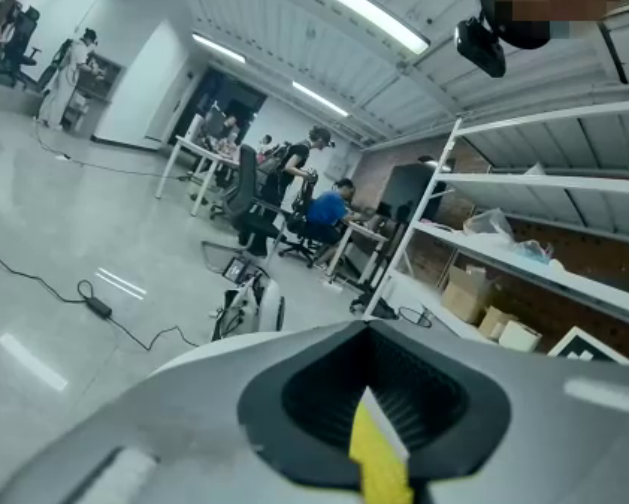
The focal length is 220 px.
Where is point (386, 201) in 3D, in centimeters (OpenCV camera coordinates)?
(84.8, -59.4, 254.7)

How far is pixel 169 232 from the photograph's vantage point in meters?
1.80

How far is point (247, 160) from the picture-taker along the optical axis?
1.58 m

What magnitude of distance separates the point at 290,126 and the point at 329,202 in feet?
9.34

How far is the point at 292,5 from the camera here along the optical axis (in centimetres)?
161.8

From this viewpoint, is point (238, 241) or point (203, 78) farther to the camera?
point (203, 78)

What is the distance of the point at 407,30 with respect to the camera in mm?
1147

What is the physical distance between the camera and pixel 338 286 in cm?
244.9

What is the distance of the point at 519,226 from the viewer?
123.5 centimetres

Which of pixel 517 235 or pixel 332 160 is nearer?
pixel 517 235

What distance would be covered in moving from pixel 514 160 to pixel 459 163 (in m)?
0.84

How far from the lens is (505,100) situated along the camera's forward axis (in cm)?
155.9

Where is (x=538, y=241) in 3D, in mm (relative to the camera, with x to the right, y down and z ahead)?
(1483, 2, 1081)

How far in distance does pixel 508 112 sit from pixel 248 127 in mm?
4541

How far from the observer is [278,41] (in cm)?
264.7

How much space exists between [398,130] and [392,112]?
2.012ft

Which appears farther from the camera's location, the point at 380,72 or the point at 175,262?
the point at 380,72

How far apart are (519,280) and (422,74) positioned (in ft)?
7.90

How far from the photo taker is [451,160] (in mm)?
1508

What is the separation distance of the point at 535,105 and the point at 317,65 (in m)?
3.19

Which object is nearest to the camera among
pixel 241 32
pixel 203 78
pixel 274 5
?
pixel 274 5

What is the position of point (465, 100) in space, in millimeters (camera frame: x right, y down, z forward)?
(1812, -1817, 1969)

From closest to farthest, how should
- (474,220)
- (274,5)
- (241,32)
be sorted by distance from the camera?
(474,220), (274,5), (241,32)
